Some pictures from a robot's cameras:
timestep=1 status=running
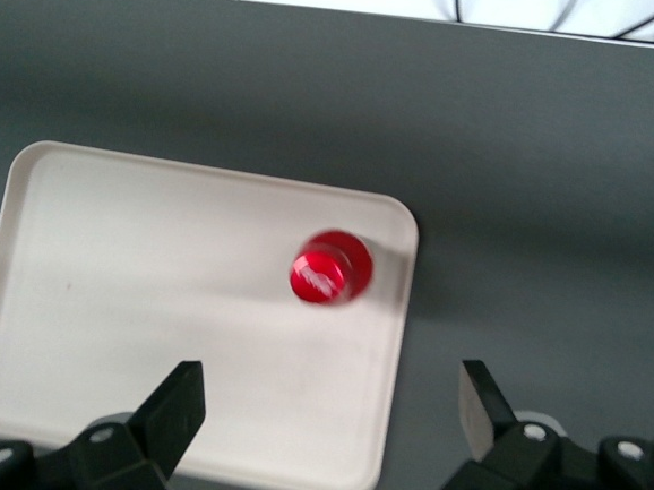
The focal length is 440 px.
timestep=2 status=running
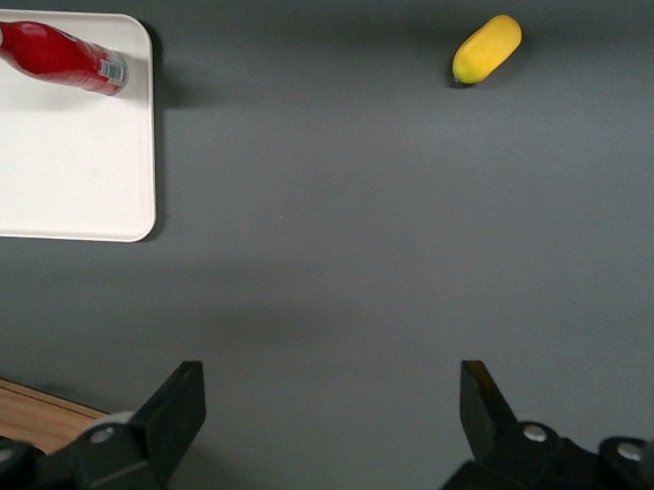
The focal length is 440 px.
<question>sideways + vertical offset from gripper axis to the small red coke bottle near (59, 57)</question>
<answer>Left by 259 millimetres / up by 168 millimetres.</answer>
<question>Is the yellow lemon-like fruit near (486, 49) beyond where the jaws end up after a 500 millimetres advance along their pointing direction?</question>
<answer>No.</answer>
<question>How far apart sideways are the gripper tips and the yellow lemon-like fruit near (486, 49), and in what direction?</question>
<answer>Right by 147 millimetres.</answer>
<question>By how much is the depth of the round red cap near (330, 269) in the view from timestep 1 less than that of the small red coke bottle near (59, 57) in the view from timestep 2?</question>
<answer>108 millimetres.</answer>
